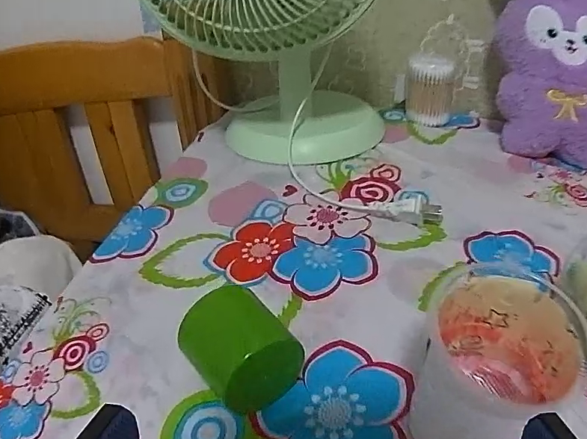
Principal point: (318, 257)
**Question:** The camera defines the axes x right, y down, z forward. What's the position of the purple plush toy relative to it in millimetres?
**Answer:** (232, -240, 378)

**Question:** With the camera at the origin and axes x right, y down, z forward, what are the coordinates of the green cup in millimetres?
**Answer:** (-35, 37, 207)

